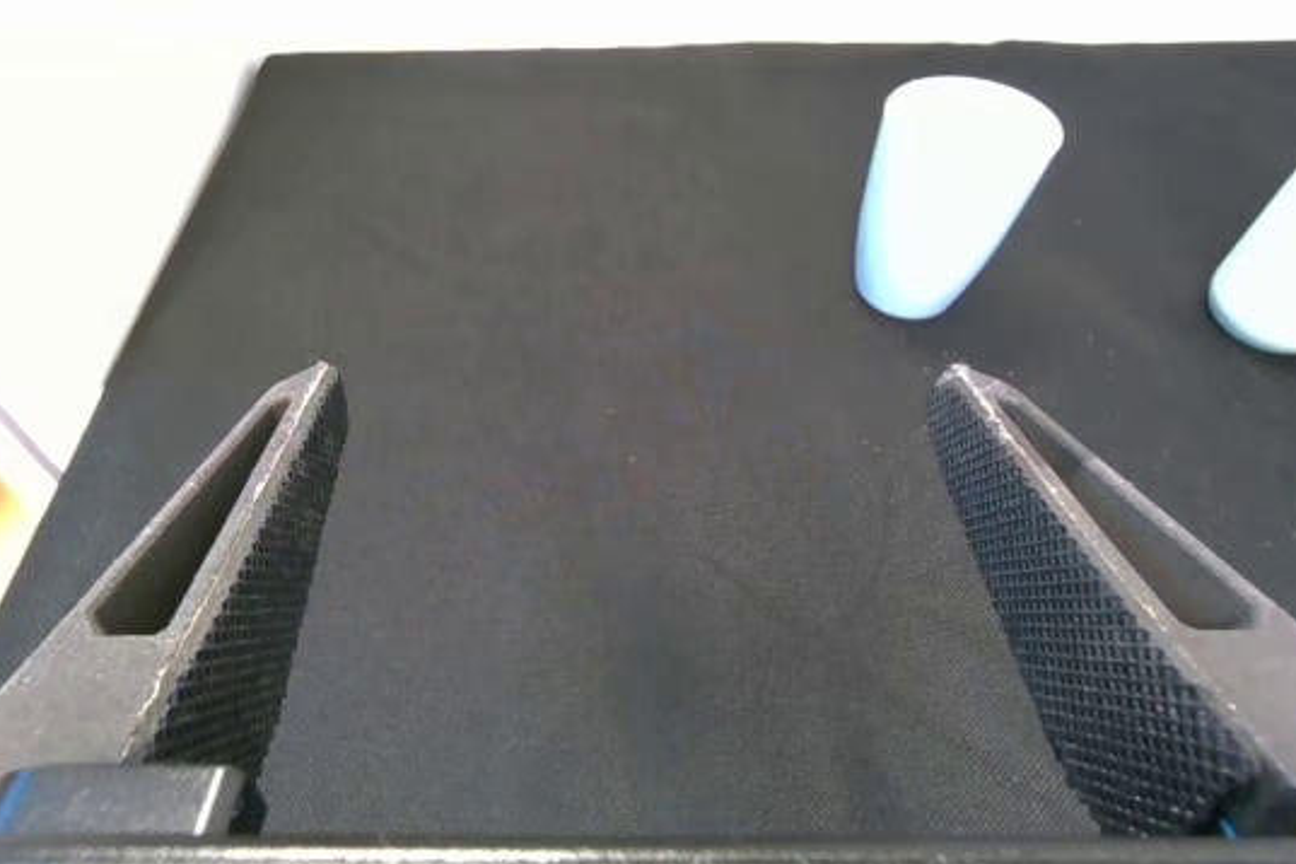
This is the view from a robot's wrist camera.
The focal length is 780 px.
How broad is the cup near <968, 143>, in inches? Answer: 2.8 in.
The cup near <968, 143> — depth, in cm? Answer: 37.6 cm.
